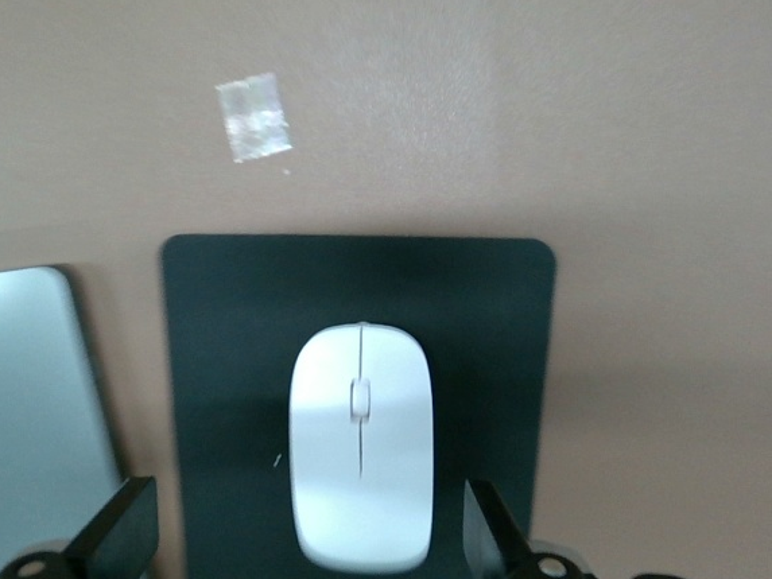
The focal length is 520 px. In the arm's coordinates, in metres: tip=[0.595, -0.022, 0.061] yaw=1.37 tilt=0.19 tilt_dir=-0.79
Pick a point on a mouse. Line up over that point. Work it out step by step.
Mouse: at (361, 442)
Spot straight below the gripper: (334, 411)
Gap right in the image ≈ 0.012 m
Gap up in the image ≈ -0.014 m
Image right, in the arm's axes = (cos(yaw), sin(yaw)) = (cos(1.37), sin(1.37)) = (0.199, 0.980)
Image up, in the arm's axes = (-sin(yaw), cos(yaw)) = (-0.980, 0.199)
Move = gap right * image right + gap up * image up = 0.012 * (0.199, 0.980) + (-0.014) * (-0.980, 0.199) = (0.016, 0.009) m
New position = tip + move = (0.595, -0.022) + (0.016, 0.009) = (0.611, -0.013) m
Distance to move = sqrt(0.016^2 + 0.009^2) = 0.018 m
Lined up to begin with (within 0.02 m)? 0.018 < 0.02, so yes
